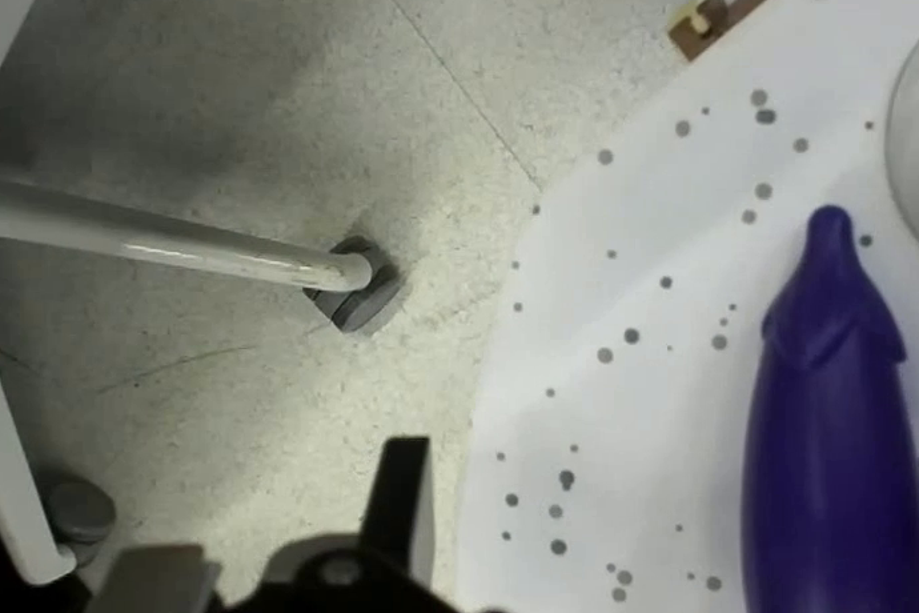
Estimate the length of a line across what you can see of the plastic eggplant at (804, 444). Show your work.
True size ≈ 2.6 cm
Edges: (744, 448), (911, 439)
Size in pixels = √((911 - 744)² + (448 - 439)²) = 167 px
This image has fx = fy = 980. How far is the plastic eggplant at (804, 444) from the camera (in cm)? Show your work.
Depth = focal length · true size / size in pixels = 980 · 2.6 / 167 = 15.3 cm
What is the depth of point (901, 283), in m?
0.166
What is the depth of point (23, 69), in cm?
82.9
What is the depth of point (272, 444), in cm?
82.9
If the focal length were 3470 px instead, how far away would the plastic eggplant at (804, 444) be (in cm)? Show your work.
Depth = focal length · true size / size in pixels = 3470 · 2.6 / 167 = 54.0 cm
